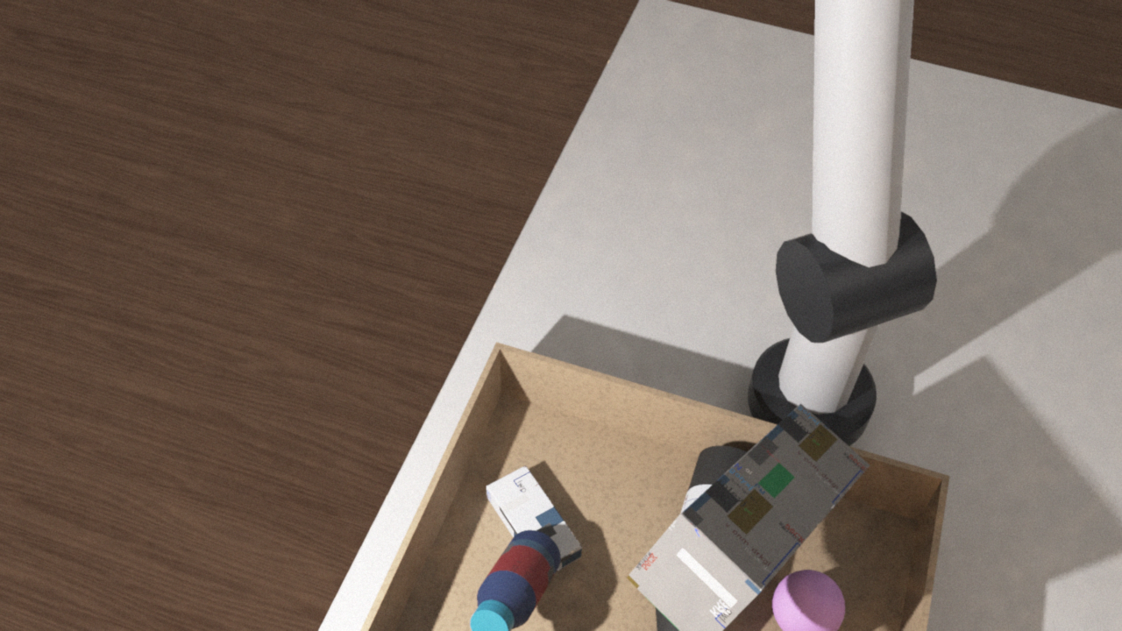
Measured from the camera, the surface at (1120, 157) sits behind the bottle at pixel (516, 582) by 424 millimetres.
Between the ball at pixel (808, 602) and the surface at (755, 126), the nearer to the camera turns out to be the ball at pixel (808, 602).
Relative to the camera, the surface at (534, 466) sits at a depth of 1016 millimetres.
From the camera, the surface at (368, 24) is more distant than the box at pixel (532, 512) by 1759 millimetres.
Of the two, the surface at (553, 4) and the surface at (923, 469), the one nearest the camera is the surface at (923, 469).
